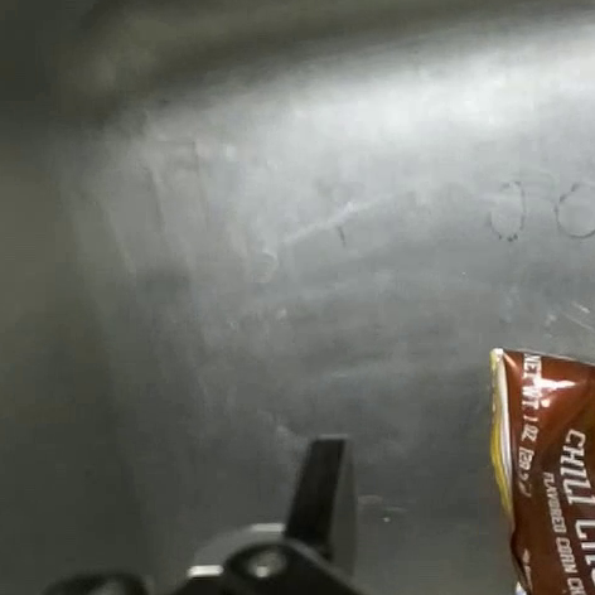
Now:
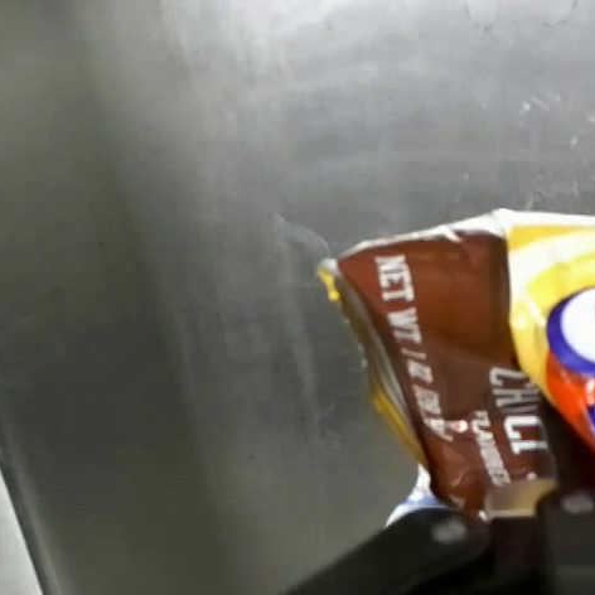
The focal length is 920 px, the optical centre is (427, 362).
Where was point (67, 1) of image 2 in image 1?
[62, 214]
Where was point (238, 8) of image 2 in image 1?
[245, 214]
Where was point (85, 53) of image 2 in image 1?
[78, 266]
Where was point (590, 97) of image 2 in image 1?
out of view
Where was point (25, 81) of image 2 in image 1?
[13, 306]
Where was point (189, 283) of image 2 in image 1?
[181, 500]
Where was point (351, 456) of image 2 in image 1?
out of view
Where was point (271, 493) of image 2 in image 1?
out of view
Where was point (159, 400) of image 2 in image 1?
out of view
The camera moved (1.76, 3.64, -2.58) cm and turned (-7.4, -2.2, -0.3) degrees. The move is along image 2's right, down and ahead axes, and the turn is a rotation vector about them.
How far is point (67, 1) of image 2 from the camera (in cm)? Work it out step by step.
Match in image 1: (62, 214)
Lens distortion: small
Without the rotation = (62, 214) rotated by (7.4, 2.2, 0.3) degrees = (93, 90)
Shift in y = 90 − 1 = 89 px
Pixels from centre = 90 − 362 = -272 px
Depth = (focal length × move down − pixels from centre × move ahead) ÷ shift = (920 × 3.64 − (-272) × (-2.58)) ÷ 89 = (3348.8 − 701.76) ÷ 89 = 2647.04 ÷ 89 = 29.7 cm
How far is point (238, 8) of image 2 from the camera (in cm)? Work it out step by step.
Match in image 1: (245, 214)
Lens distortion: small
Without the rotation = (245, 214) rotated by (7.4, 2.2, 0.3) degrees = (278, 89)
Shift in y = 89 − 8 = 81 px
Pixels from centre = 89 − 362 = -273 px
Depth = (focal length × move down − pixels from centre × move ahead) ÷ shift = (920 × 3.64 − (-273) × (-2.58)) ÷ 81 = (3348.8 − 704.34) ÷ 81 = 2644.46 ÷ 81 = 32.6 cm
